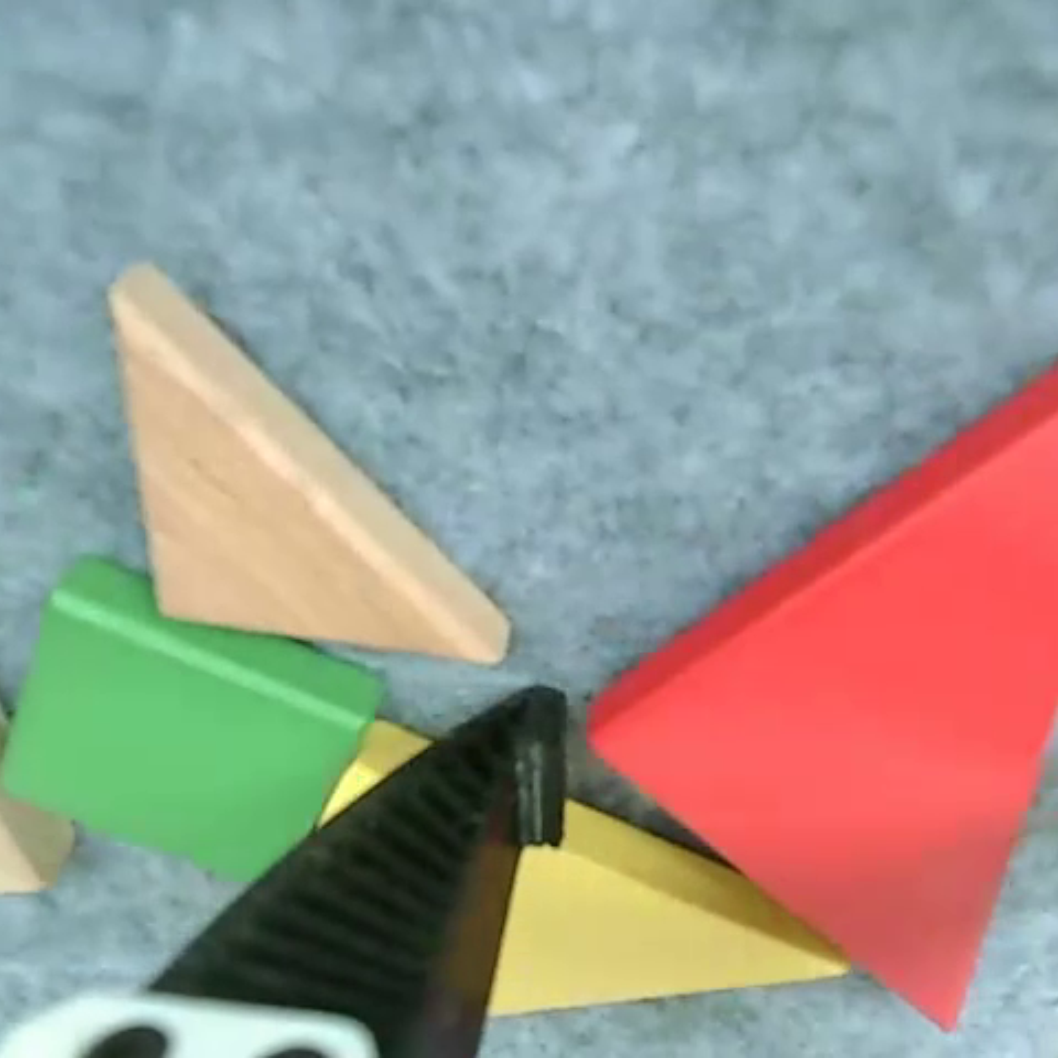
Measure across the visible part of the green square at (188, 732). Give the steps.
Actual span ≈ 3.4 cm
Opposite edges: (32, 666), (330, 792)
Span in the image = √((330 − 32)² + (792 − 666)²) = 324 px
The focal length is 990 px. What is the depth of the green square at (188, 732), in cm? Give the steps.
Depth = focal length × actual span ÷ span in the image = 990 × 3.4 ÷ 324 = 10.4 cm
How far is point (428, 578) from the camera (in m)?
0.098
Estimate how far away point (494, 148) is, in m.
0.082
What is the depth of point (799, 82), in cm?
7.9
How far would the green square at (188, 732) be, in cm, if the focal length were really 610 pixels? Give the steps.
Depth = focal length × actual span ÷ span in the image = 610 × 3.4 ÷ 324 = 6.4 cm
